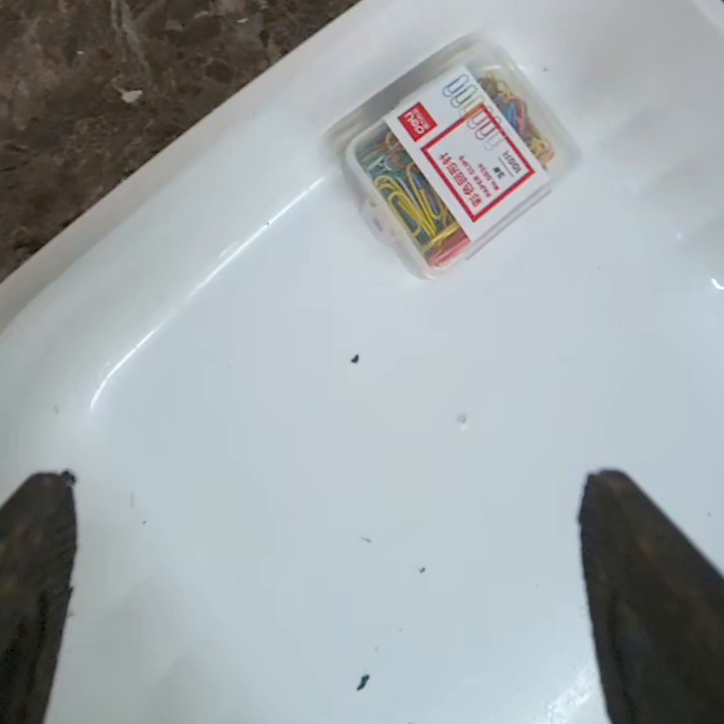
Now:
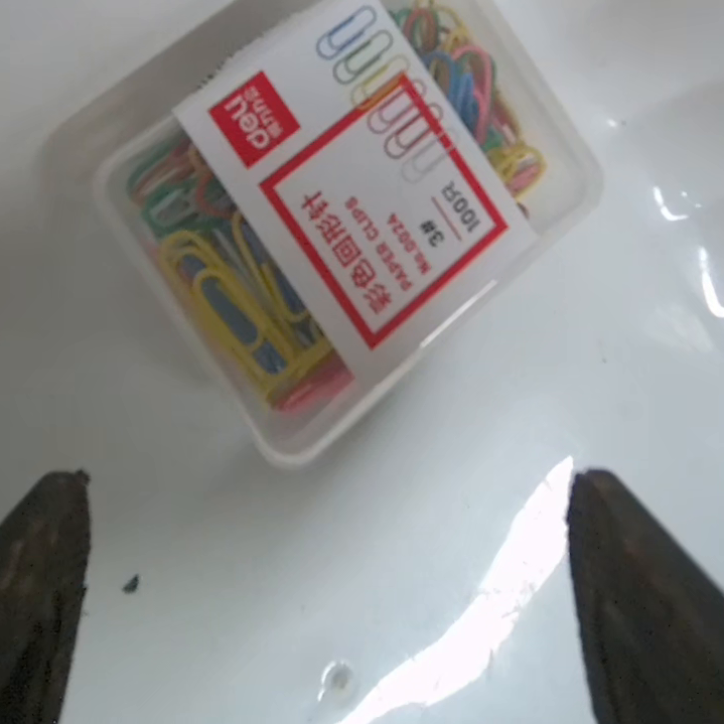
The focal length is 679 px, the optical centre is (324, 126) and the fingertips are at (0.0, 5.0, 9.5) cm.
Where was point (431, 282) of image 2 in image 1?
[500, 194]
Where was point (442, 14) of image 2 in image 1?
[499, 82]
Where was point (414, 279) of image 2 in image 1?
[492, 192]
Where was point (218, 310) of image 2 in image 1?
[400, 213]
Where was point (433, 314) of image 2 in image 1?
[503, 210]
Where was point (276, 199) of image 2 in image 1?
[428, 155]
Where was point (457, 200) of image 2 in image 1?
[510, 159]
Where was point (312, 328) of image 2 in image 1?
[446, 217]
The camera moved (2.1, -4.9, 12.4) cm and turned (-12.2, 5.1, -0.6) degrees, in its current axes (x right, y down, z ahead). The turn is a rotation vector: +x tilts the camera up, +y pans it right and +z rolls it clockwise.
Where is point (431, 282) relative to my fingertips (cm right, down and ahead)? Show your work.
In image 1: (500, 194)
Lens distortion: small
With the camera's turn undone = (500, 194) rotated by (12.2, -5.1, 0.6) degrees = (437, 50)
Shift in y = 50 - 282 = -232 px
Pixels from centre = 50 - 126 = -76 px
Depth = (focal length * move down - pixels from centre * move ahead) / shift = (679 * (-4.9) - (-76) * 12.4) / (-232) = (-3327.1 - (-942.4)) / (-232) = -2384.7 / (-232) = 10.3 cm
Right of the camera ≈ 1.6 cm
Down from the camera ≈ 2.2 cm
From the fingertips = (right, down, depth) - fingertips = (1.6, 2.2, 10.3) - (0.0, 5.0, 9.5) = (1.6, -2.8, 0.8) cm
Between the fingers? no
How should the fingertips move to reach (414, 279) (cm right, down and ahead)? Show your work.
In image 1: (492, 192)
Lens distortion: small
With the camera's turn undone = (492, 192) rotated by (12.2, -5.1, 0.6) degrees = (429, 48)
Shift in y = 48 - 279 = -231 px
Pixels from centre = 48 - 126 = -78 px
Depth = (focal length * move down - pixels from centre * move ahead) / shift = (679 * (-4.9) - (-78) * 12.4) / (-231) = (-3327.1 - (-967.2)) / (-231) = -2359.9 / (-231) = 10.2 cm
Right of the camera ≈ 1.3 cm
Down from the camera ≈ 2.1 cm
From the fingertips = (right, down, depth) - fingertips = (1.3, 2.1, 10.2) - (0.0, 5.0, 9.5) = (1.3, -2.9, 0.7) cm
Between the fingers? no
